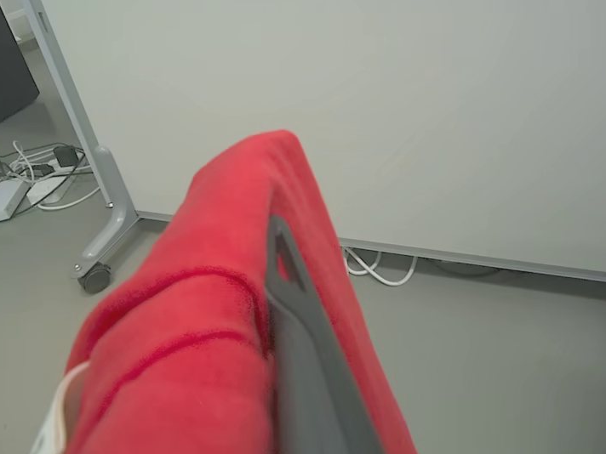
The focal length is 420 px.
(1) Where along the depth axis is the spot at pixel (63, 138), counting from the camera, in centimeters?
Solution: Close to 147.4 cm.
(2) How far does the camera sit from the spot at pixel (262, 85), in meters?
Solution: About 0.617 m from the camera.
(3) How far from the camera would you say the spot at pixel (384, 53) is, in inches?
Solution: Somewhere near 21.3 in.
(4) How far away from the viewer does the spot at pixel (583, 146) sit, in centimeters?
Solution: Roughly 55.0 cm from the viewpoint.
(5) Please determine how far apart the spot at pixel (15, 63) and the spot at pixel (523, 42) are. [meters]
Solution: 2.098 m or so.
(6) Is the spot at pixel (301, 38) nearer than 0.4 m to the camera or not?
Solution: No.
